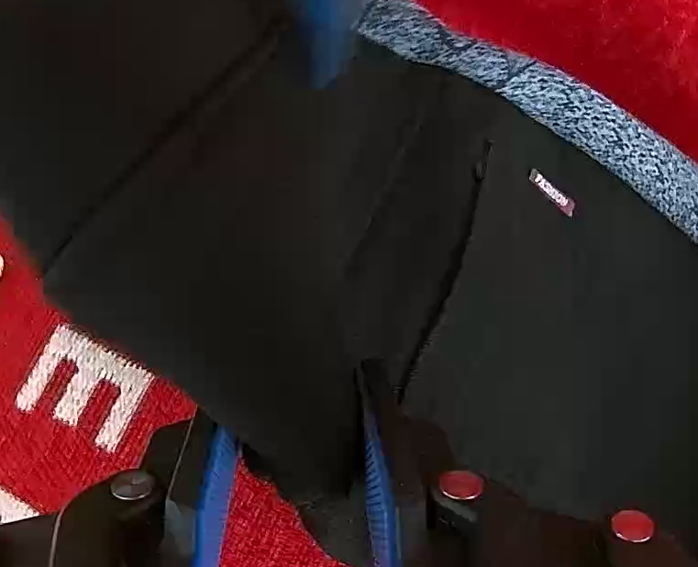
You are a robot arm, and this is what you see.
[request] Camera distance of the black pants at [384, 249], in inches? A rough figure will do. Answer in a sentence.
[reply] Looking through the camera, the black pants at [384, 249] is about 6 in away.
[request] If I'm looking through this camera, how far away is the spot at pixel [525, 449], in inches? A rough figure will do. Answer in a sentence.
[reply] Relative to the camera, the spot at pixel [525, 449] sits at a depth of 6 in.
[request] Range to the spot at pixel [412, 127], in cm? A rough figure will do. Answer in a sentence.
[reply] The spot at pixel [412, 127] is at a depth of 17 cm.
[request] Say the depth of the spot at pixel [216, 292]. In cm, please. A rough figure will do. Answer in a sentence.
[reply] Seen from the camera, the spot at pixel [216, 292] lies at a depth of 11 cm.
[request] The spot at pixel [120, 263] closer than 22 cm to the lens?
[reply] Yes.
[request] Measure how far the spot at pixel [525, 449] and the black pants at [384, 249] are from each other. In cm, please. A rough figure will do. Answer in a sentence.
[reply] Taking depth into account, the spot at pixel [525, 449] and the black pants at [384, 249] are 7 cm apart.
